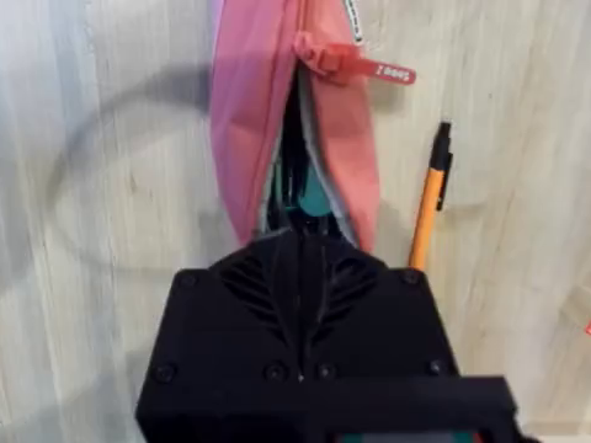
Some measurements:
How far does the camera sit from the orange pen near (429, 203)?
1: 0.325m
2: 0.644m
1: 0.325m
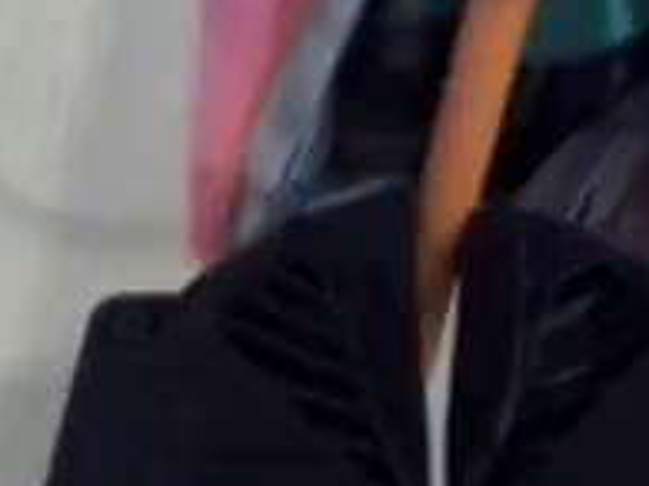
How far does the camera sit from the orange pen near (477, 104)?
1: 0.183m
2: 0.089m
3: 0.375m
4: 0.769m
1: 0.183m
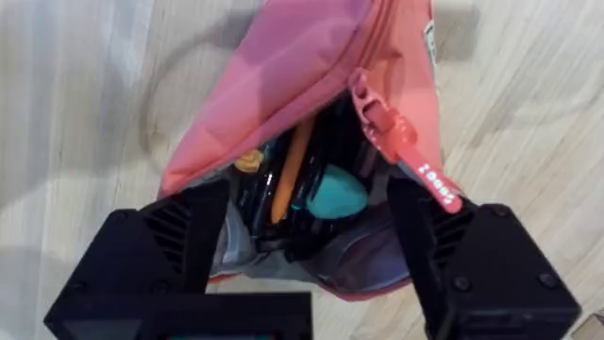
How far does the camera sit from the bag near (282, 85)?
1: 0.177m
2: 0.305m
1: 0.177m
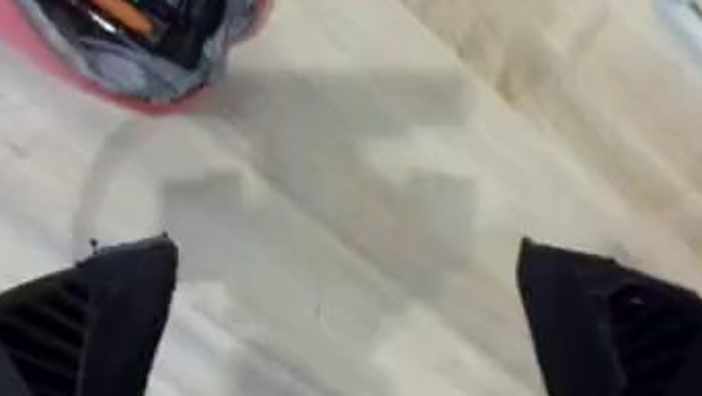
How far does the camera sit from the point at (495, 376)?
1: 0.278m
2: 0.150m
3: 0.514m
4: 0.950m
3: 0.514m
